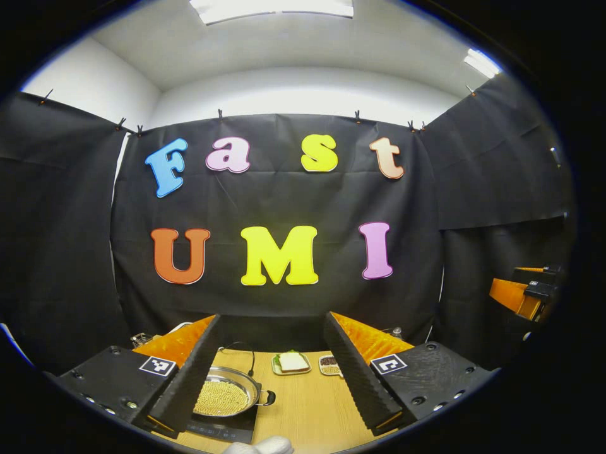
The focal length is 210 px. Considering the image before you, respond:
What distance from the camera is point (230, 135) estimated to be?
882 mm

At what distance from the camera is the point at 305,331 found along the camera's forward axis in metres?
0.789

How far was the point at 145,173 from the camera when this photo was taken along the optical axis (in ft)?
2.567

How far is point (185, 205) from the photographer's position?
80.3cm

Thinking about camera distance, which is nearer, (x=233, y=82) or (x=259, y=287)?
(x=259, y=287)

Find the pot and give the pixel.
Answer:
[225, 393]

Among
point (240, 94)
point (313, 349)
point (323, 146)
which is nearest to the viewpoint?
point (313, 349)

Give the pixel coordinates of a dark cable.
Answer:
(250, 372)

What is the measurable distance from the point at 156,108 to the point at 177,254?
131.7cm

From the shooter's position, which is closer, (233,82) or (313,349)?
(313,349)

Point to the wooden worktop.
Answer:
(310, 410)

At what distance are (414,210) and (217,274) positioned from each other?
980mm

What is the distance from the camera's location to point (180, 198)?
802 mm

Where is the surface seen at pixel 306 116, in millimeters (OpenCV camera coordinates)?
(39, -684, 950)

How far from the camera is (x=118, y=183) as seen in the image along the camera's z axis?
2.423ft

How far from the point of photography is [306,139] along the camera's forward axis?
92.7cm

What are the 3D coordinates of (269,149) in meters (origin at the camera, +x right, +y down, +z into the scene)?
(-0.150, -0.427, 0.896)

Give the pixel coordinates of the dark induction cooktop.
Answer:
(220, 426)

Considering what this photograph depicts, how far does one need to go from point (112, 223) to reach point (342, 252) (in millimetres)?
1185

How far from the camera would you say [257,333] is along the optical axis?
29.92 inches

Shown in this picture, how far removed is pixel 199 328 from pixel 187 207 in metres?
0.850

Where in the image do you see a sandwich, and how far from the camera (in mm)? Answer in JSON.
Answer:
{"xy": [291, 362], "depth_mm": 590}
